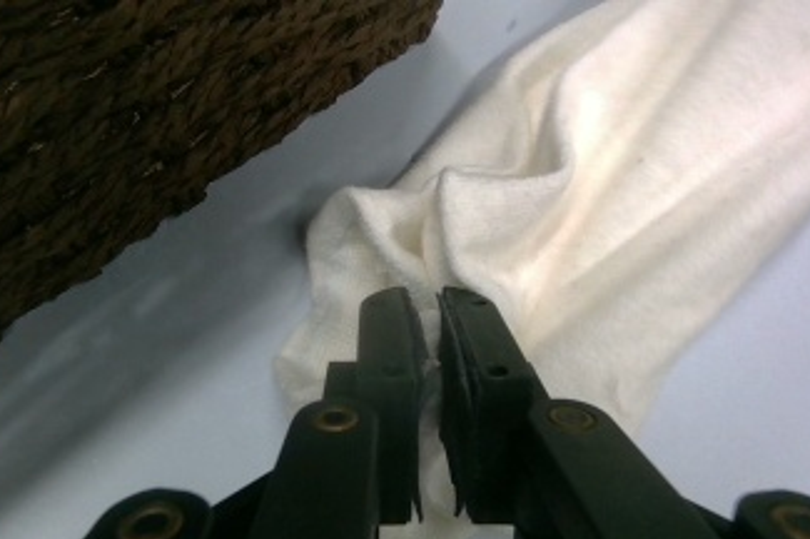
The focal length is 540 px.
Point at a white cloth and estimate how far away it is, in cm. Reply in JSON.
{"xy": [664, 133], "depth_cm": 12.0}
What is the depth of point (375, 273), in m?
0.103
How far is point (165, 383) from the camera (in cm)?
11.7
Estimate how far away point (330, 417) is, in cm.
6.8
